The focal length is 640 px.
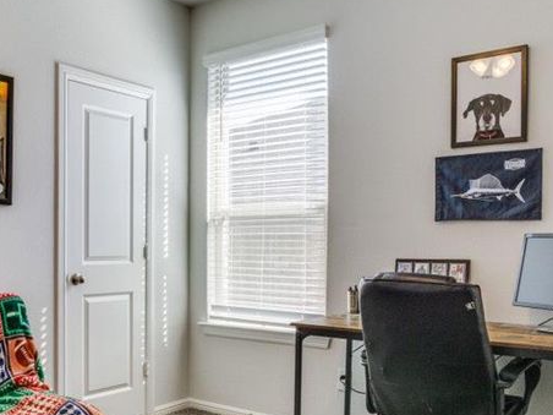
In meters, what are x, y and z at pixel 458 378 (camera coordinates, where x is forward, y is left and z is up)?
(2.54, -0.70, -0.67)

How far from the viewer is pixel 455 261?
3427mm

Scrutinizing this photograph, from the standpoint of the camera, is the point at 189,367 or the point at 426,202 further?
the point at 189,367

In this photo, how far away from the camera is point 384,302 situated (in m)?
2.62

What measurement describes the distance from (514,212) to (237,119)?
1.87m

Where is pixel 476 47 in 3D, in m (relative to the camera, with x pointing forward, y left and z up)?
(3.48, -1.01, 0.82)

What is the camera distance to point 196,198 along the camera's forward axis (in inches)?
176

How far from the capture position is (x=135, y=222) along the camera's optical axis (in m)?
4.10

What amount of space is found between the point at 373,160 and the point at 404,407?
5.06ft

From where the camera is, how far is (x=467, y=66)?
3.48 meters

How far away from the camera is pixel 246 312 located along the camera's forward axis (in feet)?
13.9

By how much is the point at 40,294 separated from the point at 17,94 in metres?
1.12

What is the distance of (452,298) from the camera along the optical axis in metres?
2.50

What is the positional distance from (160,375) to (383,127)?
85.2 inches

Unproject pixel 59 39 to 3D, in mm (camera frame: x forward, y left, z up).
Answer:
(3684, 1267, 974)

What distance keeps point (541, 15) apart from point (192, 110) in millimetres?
2261

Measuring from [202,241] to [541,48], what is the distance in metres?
2.34

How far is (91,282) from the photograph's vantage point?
378 cm

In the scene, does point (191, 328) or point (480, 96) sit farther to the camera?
point (191, 328)

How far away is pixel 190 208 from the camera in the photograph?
14.8 feet

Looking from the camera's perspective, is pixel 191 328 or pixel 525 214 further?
pixel 191 328
